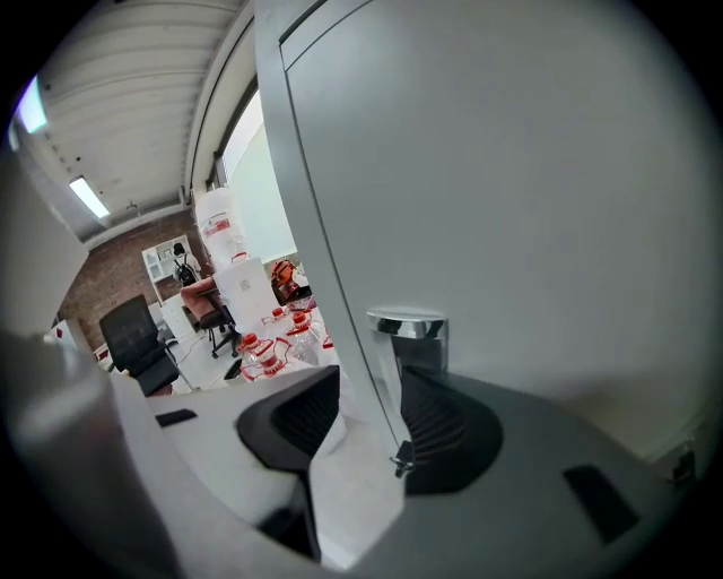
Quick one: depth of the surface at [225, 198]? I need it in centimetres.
84.6 centimetres
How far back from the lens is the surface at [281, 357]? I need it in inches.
22.2 inches
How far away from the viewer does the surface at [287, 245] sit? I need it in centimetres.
157.4 centimetres
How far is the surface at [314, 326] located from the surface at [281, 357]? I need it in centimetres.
23.0 centimetres
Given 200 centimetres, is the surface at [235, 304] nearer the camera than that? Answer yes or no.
yes
